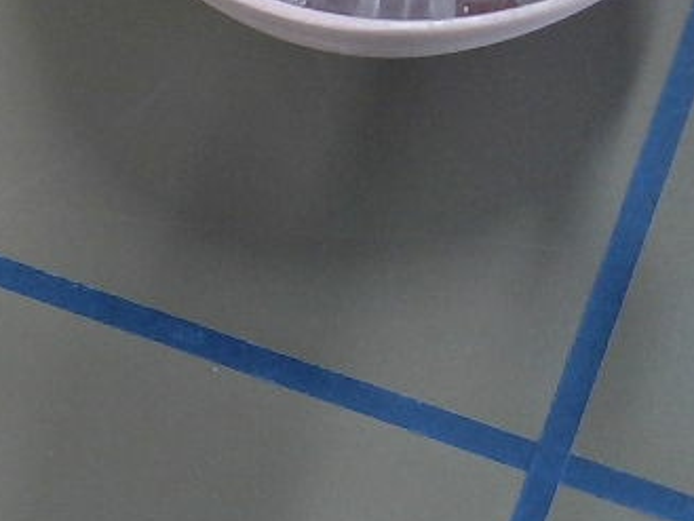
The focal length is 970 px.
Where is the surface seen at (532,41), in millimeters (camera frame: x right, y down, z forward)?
(58, -69, 328)

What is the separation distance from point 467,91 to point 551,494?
0.428 feet

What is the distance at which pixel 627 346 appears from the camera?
31.8 centimetres

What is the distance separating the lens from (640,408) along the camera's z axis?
31.6 cm

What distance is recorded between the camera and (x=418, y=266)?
0.318 m

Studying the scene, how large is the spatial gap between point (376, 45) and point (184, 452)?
0.144 meters

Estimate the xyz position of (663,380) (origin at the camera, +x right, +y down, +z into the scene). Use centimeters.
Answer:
(9.8, 3.8, 31.7)

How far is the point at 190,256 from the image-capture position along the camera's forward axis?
1.036ft

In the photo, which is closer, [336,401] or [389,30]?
[389,30]

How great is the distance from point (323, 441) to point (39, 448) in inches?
3.67

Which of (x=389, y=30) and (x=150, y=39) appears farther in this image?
(x=150, y=39)

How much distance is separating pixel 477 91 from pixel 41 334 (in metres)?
0.162

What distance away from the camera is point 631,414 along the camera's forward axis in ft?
1.035

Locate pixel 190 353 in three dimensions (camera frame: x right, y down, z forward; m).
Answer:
(-0.050, 0.030, 0.312)

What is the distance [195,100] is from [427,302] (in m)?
0.100

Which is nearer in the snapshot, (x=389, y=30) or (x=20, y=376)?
(x=389, y=30)

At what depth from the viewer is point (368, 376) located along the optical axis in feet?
1.029

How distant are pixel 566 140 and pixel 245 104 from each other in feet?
0.337

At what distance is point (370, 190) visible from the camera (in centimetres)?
32.0

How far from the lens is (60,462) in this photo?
0.306 metres

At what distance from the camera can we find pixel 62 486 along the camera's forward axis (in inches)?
12.03
